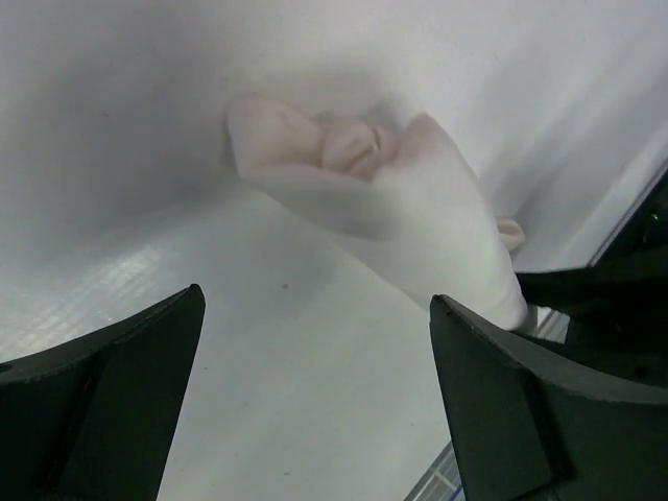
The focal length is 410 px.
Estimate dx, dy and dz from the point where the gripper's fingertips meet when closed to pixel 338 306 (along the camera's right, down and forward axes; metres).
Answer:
(0.010, 0.016, 0.114)

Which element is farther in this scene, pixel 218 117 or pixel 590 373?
pixel 218 117

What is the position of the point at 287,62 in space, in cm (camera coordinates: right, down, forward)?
(-2.2, -9.2, 19.5)

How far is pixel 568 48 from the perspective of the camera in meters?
0.327

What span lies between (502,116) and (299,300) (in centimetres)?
20.6

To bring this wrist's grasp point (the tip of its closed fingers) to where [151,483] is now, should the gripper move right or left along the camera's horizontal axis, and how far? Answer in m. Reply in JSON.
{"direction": "left", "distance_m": 0.043}

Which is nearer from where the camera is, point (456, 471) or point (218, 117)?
point (218, 117)

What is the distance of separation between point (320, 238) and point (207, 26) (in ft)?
0.393

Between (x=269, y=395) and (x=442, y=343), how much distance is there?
15.1cm

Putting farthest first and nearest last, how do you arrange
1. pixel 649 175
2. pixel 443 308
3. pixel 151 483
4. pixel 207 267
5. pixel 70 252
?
pixel 649 175
pixel 207 267
pixel 70 252
pixel 443 308
pixel 151 483

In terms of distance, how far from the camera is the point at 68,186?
159 millimetres

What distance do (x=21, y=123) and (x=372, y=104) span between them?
16.4 cm

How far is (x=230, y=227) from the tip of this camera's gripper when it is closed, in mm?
77

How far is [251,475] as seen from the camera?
26.4 centimetres

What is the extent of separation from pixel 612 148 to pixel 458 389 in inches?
16.88

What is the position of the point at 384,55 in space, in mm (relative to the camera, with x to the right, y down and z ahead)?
(29, -110, 227)

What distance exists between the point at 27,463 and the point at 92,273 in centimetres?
12.2

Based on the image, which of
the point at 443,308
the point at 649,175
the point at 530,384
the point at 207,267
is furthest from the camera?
the point at 649,175

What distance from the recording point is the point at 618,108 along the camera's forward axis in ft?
1.335

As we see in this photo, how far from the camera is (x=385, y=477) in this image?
1.178ft

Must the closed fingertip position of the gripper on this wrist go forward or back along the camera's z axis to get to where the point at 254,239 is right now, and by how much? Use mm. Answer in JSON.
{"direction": "forward", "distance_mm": 64}

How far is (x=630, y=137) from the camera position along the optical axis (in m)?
0.443

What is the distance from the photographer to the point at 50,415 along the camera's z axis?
0.070 meters

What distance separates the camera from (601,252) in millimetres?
489

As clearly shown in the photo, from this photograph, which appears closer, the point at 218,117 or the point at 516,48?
the point at 218,117

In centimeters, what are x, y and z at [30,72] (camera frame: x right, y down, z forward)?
(-10.7, -6.4, 14.3)

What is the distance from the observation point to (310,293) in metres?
0.247
